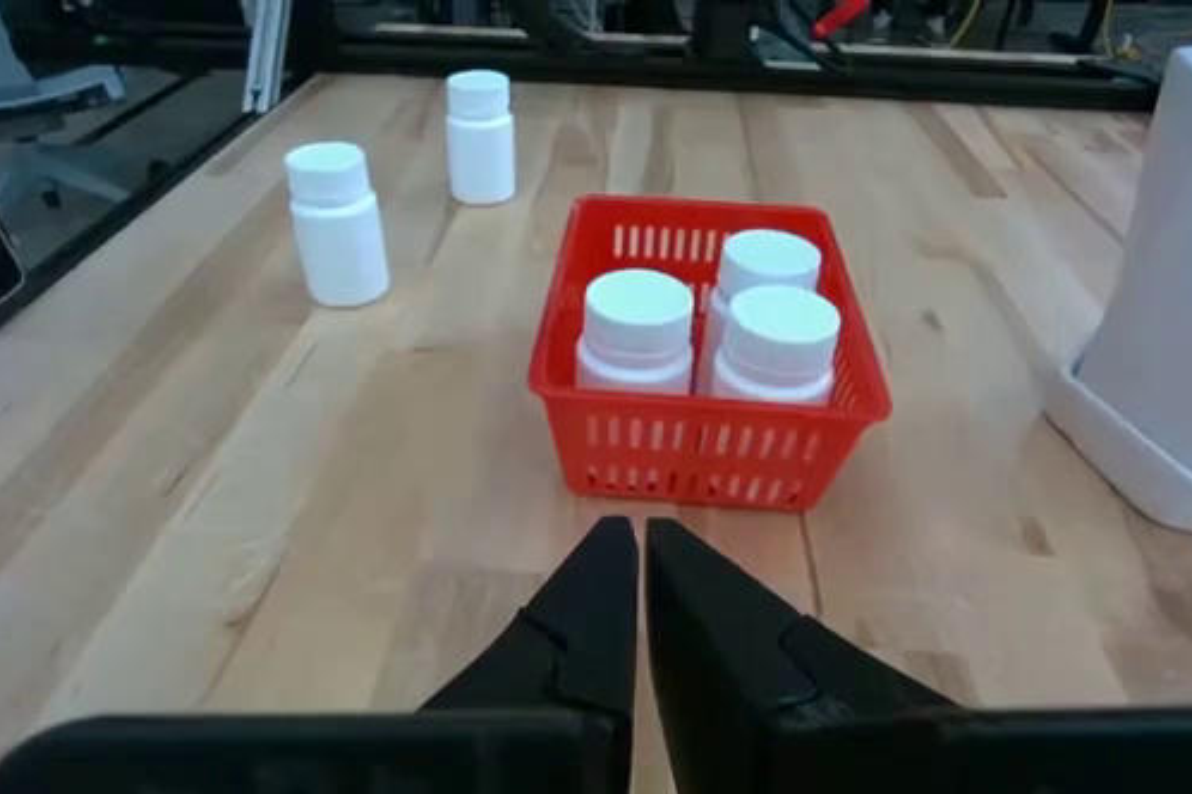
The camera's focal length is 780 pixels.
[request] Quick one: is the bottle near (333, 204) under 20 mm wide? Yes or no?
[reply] No
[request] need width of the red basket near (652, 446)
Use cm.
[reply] 11 cm
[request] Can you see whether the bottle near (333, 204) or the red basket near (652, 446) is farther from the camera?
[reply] The bottle
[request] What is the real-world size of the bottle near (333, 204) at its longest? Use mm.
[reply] 75 mm
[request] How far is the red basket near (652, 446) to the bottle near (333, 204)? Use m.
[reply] 0.20 m
